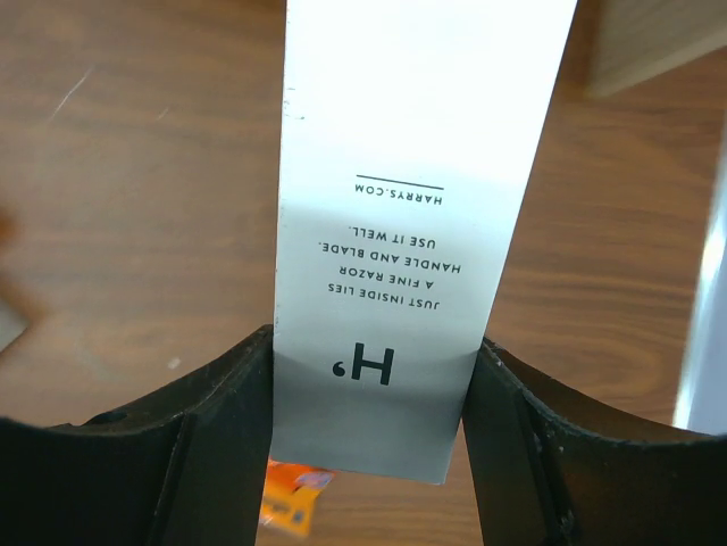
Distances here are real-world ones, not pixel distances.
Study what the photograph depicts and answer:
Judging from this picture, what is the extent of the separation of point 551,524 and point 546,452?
0.039 feet

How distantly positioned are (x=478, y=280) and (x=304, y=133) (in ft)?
0.17

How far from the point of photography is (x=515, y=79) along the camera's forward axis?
0.09 m

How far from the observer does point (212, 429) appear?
3.29 inches

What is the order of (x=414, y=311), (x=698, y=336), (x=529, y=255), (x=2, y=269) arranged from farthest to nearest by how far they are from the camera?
(x=698, y=336) → (x=529, y=255) → (x=2, y=269) → (x=414, y=311)

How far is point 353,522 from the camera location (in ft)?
1.18

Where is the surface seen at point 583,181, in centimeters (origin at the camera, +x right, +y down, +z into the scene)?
(17.6, -8.2, 37.2)

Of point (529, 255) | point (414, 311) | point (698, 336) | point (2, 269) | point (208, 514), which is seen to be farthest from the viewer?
point (698, 336)

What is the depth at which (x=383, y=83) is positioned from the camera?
92mm

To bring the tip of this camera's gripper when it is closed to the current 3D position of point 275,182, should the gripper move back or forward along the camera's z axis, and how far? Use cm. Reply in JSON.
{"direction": "forward", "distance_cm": 17.5}

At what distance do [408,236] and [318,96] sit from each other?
3.7cm

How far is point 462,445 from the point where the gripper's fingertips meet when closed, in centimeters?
26.6

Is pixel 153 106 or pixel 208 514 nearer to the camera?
pixel 208 514

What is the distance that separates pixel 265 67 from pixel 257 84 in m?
0.01

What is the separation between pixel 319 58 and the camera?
0.299 feet

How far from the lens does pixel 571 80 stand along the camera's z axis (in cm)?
36.2

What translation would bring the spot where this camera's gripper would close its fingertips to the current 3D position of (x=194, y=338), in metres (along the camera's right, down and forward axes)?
(-0.128, 0.024, 0.174)

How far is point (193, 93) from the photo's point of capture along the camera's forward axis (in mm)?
308

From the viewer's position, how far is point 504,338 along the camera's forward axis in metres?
0.37

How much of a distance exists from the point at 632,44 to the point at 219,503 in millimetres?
394

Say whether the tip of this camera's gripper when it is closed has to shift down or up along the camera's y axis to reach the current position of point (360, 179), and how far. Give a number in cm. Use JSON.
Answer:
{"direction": "up", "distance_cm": 4.1}

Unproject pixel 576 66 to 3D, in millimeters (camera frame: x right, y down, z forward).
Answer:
(167, -174, 361)

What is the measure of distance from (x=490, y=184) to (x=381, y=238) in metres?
0.03

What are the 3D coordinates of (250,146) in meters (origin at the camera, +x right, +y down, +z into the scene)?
(-0.087, -0.096, 0.319)

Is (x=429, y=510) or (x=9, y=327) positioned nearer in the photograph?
(x=9, y=327)

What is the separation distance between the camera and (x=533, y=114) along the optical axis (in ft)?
0.30

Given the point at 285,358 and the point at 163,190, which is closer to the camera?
the point at 285,358
